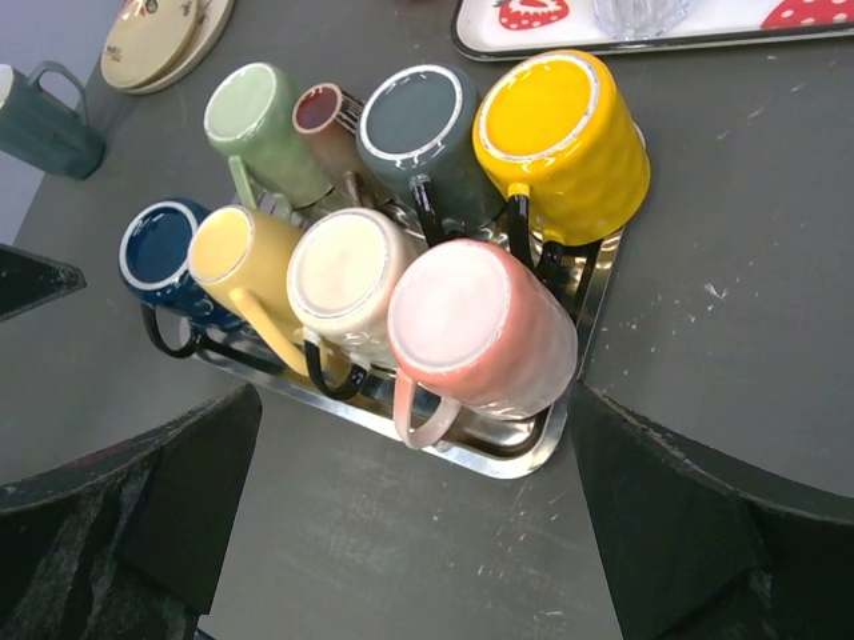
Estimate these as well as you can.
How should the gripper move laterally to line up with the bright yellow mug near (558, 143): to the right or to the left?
right
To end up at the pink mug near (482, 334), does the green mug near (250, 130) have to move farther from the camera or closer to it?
closer
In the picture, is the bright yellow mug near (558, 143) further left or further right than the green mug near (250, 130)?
right
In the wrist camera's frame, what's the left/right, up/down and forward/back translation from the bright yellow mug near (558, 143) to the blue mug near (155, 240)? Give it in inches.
10.7 to the left, 1.2 down, 4.7 forward
